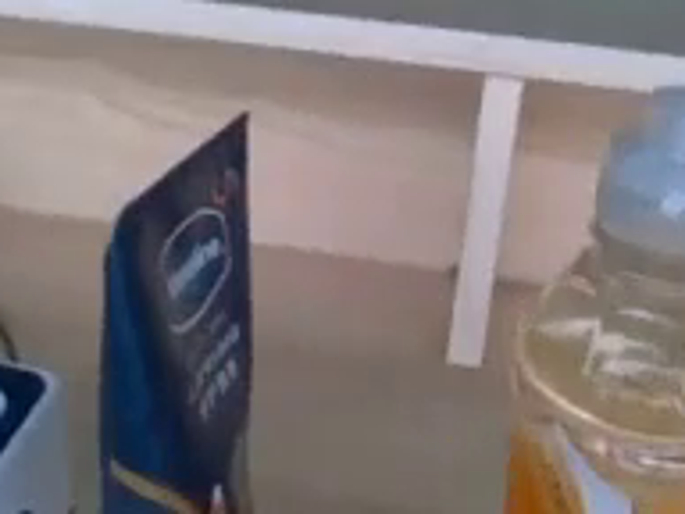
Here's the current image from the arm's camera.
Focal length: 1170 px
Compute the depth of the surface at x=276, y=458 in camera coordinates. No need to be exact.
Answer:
Close to 20 inches.
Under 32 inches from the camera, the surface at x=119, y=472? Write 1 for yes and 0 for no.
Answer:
1
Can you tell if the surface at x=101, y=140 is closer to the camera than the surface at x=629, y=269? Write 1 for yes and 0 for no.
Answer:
0
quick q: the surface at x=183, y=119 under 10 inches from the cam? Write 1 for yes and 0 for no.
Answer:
0
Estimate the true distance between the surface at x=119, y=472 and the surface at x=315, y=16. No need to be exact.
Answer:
I'd say 10 inches.
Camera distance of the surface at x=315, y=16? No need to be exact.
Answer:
Roughly 20 inches from the viewpoint.
